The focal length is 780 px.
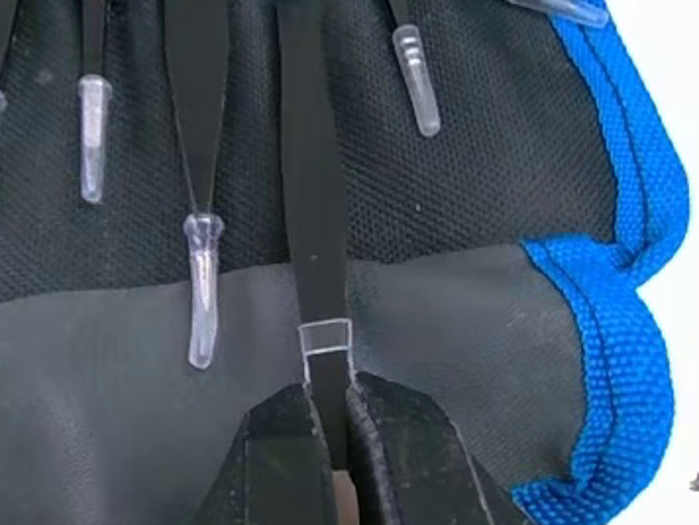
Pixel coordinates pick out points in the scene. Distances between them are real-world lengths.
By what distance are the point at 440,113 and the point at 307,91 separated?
0.025 metres

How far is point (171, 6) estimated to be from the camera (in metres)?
0.145

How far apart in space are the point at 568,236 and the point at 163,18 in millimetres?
83

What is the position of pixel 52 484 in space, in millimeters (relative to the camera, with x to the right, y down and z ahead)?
(-42, 31, 102)

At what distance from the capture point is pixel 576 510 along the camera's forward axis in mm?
106

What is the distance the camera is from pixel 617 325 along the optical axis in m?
0.115

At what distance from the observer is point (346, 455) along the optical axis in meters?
0.096

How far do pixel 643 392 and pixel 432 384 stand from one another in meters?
0.028

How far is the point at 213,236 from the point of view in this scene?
124 millimetres

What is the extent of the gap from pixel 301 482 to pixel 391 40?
106 millimetres

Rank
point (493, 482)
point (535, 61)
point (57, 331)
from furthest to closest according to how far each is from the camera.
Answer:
point (535, 61), point (57, 331), point (493, 482)

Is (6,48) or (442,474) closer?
(442,474)

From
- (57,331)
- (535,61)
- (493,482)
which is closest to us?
(493,482)

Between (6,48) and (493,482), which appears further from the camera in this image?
(6,48)

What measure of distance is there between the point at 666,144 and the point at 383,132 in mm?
51

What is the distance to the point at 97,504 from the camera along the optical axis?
102mm

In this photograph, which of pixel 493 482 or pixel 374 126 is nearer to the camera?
pixel 493 482

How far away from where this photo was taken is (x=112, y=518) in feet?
0.334

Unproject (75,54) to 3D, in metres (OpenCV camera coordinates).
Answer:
(-0.051, -0.038, 0.141)

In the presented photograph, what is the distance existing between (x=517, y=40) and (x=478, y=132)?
0.026 meters

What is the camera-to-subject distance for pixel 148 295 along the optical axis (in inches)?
4.69

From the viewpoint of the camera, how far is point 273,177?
132 millimetres

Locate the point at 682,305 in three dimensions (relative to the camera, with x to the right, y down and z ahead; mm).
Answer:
(55, 7, 135)
